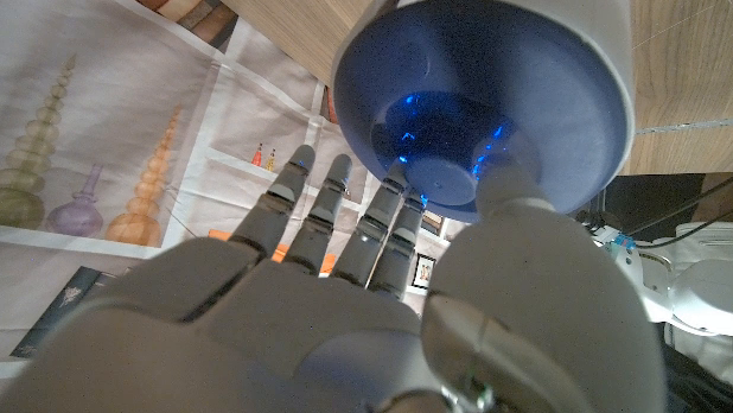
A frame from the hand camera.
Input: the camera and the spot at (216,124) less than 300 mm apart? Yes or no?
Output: no
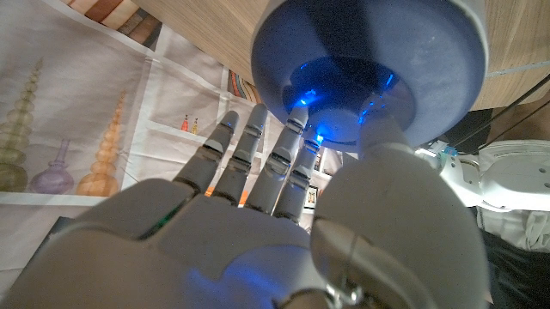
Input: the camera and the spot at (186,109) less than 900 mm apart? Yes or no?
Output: yes
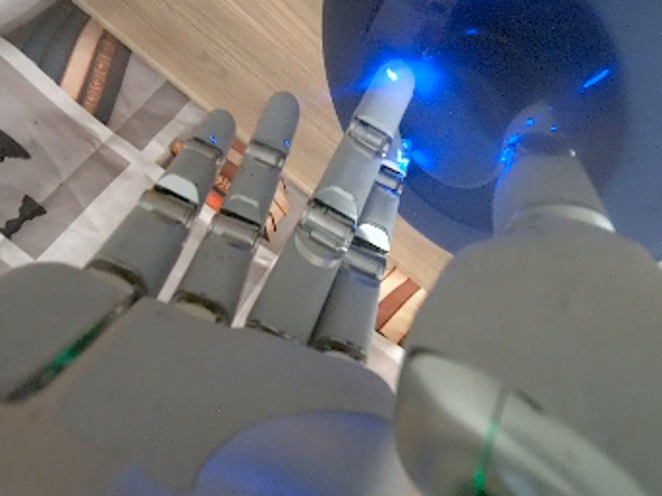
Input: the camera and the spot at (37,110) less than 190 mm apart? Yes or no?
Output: no
